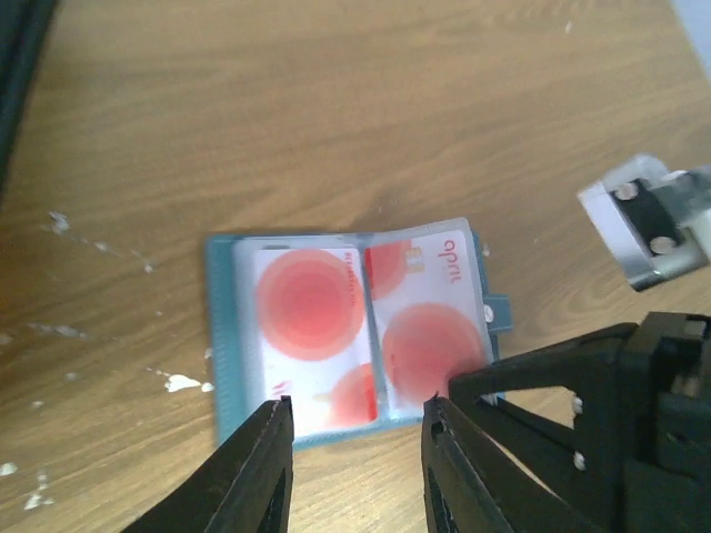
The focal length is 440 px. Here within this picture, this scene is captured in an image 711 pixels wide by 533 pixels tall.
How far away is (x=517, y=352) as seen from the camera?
0.265m

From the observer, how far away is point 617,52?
0.364 m

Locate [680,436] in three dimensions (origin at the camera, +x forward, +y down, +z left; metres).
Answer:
(0.110, 0.042, -0.084)

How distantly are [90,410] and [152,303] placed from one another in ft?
0.164

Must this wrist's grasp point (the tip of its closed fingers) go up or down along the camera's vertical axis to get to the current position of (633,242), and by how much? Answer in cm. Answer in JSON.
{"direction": "up", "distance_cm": 4.3}

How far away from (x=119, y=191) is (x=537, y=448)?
21.3cm

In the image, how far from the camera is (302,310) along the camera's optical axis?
206 mm

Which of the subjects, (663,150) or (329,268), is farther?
(663,150)

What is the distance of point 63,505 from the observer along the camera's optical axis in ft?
0.560

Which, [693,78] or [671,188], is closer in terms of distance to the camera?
[671,188]

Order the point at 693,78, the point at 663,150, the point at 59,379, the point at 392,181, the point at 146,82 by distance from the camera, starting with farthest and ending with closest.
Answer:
the point at 693,78
the point at 663,150
the point at 392,181
the point at 146,82
the point at 59,379

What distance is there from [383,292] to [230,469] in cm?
16.1

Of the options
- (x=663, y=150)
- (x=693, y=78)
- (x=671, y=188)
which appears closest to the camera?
(x=671, y=188)

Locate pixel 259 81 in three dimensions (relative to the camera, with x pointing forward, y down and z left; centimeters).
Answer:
(23.8, -10.4, 5.2)

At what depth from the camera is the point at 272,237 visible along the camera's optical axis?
213 millimetres

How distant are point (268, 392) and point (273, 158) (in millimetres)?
120

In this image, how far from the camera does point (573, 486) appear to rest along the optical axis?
0.503ft

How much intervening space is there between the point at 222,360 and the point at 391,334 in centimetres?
8.2

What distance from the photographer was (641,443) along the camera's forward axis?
0.132m

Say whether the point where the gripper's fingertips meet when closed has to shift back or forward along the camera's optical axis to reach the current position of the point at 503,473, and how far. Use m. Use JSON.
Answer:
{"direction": "back", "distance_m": 0.034}

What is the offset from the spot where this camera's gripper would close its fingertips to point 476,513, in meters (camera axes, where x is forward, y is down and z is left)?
(-0.031, 0.002, -0.017)

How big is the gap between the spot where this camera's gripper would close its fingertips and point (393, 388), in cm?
12.7

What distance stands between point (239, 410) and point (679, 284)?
0.337 m

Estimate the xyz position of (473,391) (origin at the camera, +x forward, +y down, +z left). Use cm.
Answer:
(19.2, 5.3, -5.3)

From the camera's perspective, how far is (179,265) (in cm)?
20.4

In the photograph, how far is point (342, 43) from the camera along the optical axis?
0.263 meters

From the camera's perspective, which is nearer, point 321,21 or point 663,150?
point 321,21
